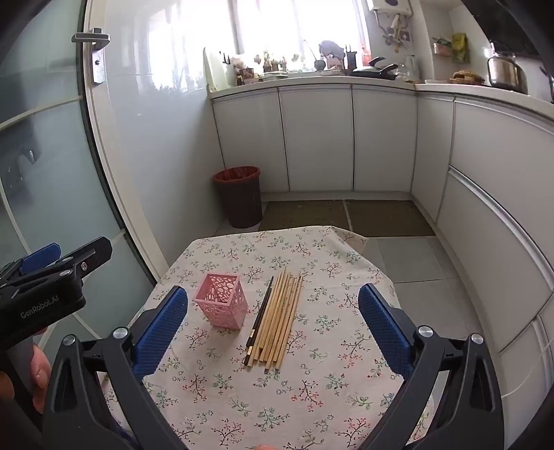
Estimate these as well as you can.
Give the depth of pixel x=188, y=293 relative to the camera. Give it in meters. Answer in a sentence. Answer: Seen from the camera, pixel x=188, y=293 lies at a depth of 0.507 meters.
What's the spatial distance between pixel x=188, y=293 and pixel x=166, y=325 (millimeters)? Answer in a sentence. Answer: The distance of pixel x=188, y=293 from pixel x=166, y=325 is about 468 millimeters.
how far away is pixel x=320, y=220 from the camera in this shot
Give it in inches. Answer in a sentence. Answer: Pixel x=320, y=220 appears at a camera distance of 46.2 inches.
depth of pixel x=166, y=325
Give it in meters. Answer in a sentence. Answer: Relative to the camera, pixel x=166, y=325 sits at a depth of 0.086 meters.
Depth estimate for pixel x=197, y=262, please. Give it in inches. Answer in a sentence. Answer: Pixel x=197, y=262 lies at roughly 23.8 inches from the camera.
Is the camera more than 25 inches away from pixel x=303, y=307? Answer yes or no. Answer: No
